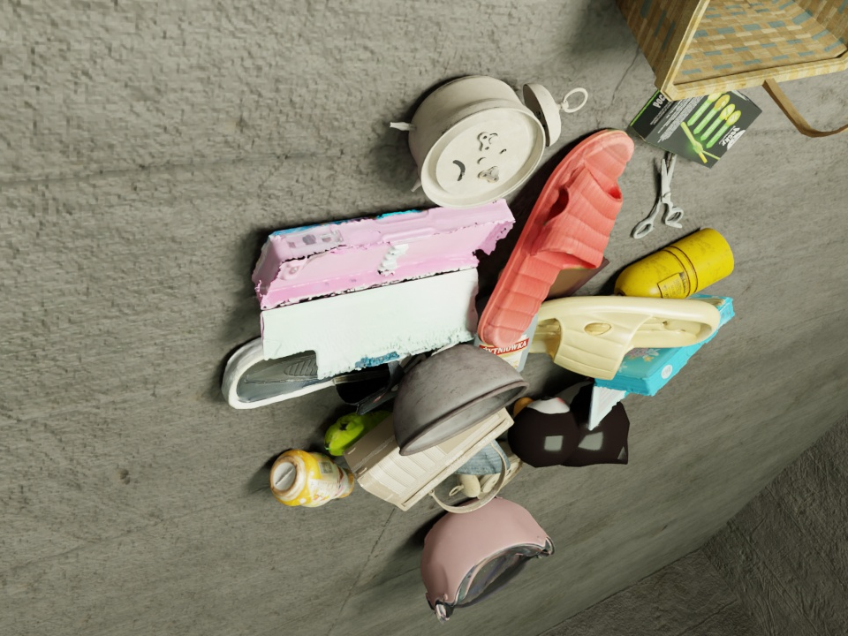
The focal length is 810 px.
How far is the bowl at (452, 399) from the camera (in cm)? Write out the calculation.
Edge pixels: (395, 439), (516, 370)
Physical span ≈ 13.9 cm
Span in pixels = √((516 − 395)² + (439 − 370)²) = 139 px
Distance from the camera = focal length × physical span ÷ span in pixels = 810 × 13.9 ÷ 139 = 81.0 cm
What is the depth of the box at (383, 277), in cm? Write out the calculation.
Edge pixels: (252, 274), (506, 236)
Physical span ≈ 23.0 cm
Span in pixels = √((506 − 252)² + (274 − 236)²) = 257 px
Distance from the camera = focal length × physical span ÷ span in pixels = 810 × 23.0 ÷ 257 = 72.5 cm
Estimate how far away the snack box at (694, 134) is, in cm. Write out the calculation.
Edge pixels: (627, 127), (748, 127)
Physical span ≈ 12.3 cm
Span in pixels = 748 − 627 = 121 px
Distance from the camera = focal length × physical span ÷ span in pixels = 810 × 12.3 ÷ 121 = 82.3 cm
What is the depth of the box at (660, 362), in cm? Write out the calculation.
Edge pixels: (587, 424), (731, 298)
Physical span ≈ 26.5 cm
Span in pixels = √((731 − 587)² + (424 − 298)²) = 191 px
Distance from the camera = focal length × physical span ÷ span in pixels = 810 × 26.5 ÷ 191 = 112.4 cm
